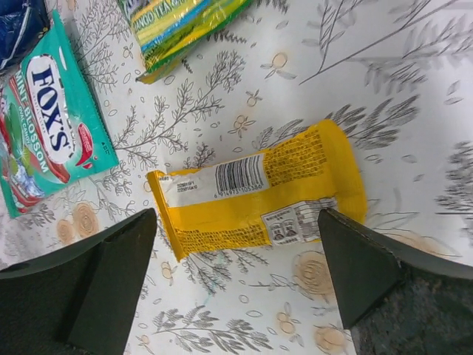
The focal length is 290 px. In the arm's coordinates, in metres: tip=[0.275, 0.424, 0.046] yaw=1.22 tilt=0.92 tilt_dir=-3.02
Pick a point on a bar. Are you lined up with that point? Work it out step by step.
Bar: pixel (259, 196)
Where the gripper would land if it went straight down: (249, 212)
Gap right in the image ≈ 0.006 m
Gap up in the image ≈ 0.010 m
Image right, in the arm's axes = (cos(yaw), sin(yaw)) = (cos(1.22), sin(1.22)) = (0.344, 0.939)
Image up, in the arm's axes = (-sin(yaw), cos(yaw)) = (-0.939, 0.344)
Move = gap right × image right + gap up × image up = 0.006 × (0.344, 0.939) + 0.010 × (-0.939, 0.344) = (-0.007, 0.009) m
Goal = tip + move = (0.275, 0.424) + (-0.007, 0.009) = (0.268, 0.433) m
Distance to move = √((-0.007)² + 0.009²) = 0.011 m
Lined up (within 0.02 m)? 0.011 < 0.02, so yes
